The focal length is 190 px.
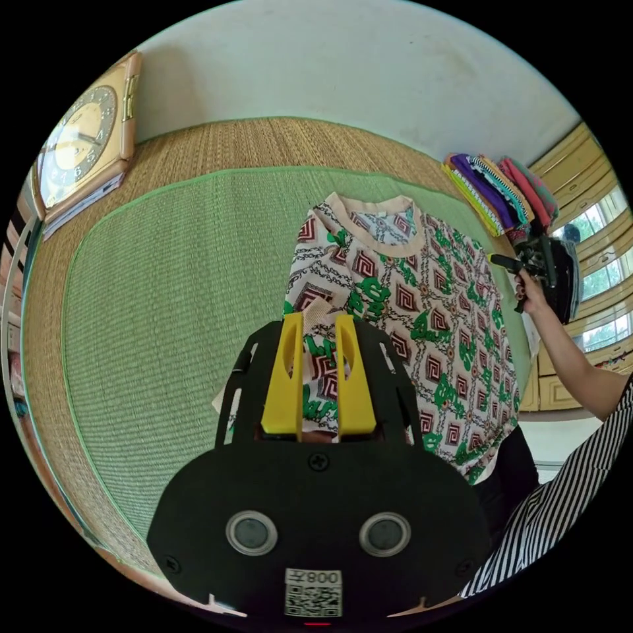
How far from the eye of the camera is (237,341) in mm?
195

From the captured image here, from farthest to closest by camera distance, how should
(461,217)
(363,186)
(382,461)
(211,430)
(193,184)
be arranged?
(461,217) > (363,186) > (193,184) > (211,430) > (382,461)

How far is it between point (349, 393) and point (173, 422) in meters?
0.213

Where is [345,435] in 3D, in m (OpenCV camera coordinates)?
(0.010, 0.042, 0.062)

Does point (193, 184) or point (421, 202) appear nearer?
point (193, 184)

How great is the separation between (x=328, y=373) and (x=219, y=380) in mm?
122

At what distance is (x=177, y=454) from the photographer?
0.146 metres

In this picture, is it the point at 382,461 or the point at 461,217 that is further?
the point at 461,217

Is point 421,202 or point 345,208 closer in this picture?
point 345,208

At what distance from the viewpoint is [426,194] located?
0.388 meters

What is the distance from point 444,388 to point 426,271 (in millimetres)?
207

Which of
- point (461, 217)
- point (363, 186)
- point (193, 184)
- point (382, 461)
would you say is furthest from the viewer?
point (461, 217)

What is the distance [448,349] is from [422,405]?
0.110 m

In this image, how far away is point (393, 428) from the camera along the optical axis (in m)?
0.060

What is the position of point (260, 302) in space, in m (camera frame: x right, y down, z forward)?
(-0.069, -0.025, 0.211)

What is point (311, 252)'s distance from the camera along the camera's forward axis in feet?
0.770

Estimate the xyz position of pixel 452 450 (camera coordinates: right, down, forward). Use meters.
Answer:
(0.237, 0.224, 0.232)

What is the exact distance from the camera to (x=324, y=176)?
28.6cm

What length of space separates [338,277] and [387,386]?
7.39 inches

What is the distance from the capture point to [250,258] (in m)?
0.218

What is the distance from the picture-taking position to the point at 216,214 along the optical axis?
0.712 ft

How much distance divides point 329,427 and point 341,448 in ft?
0.543

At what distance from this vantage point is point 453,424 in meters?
0.246
